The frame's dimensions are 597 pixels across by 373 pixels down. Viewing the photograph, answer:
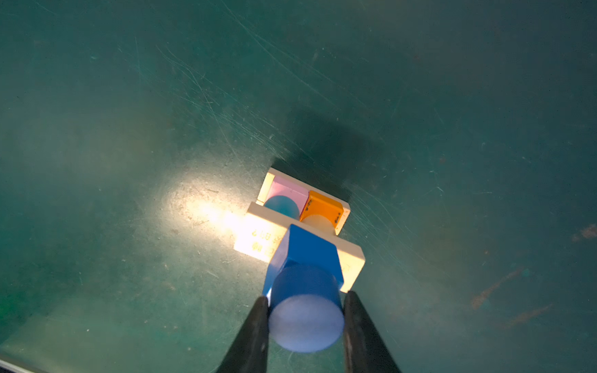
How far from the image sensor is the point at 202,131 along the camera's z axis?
189 mm

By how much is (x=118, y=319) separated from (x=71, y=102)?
215mm

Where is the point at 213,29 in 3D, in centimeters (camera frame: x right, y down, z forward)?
(-6.2, -10.8, 16.4)

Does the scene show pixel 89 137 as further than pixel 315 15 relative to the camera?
Yes

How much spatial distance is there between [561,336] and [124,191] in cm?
44.2

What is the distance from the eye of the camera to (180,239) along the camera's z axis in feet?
0.735

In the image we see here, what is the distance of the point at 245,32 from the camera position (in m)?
0.163

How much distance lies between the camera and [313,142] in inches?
7.32

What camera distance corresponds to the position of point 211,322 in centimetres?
25.6

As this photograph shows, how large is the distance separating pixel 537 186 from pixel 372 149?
139 millimetres

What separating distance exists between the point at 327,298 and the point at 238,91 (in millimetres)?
156

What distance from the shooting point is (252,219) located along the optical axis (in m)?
0.123

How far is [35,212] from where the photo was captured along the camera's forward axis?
0.224 meters

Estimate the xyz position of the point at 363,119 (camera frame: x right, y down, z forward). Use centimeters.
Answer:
(5.1, -5.0, 17.8)

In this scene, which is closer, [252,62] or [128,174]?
[252,62]

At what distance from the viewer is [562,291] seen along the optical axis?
0.712 feet

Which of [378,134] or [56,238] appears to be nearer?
[378,134]

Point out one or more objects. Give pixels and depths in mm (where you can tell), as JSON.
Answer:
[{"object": "blue cube", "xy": [307, 246]}, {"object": "tan cylinder", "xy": [319, 221]}, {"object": "dark-blue cylinder", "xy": [307, 317]}, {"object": "tan wood bar", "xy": [253, 241], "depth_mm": 130}, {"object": "teal cylinder", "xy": [281, 205]}, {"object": "counter", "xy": [111, 129], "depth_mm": 193}]
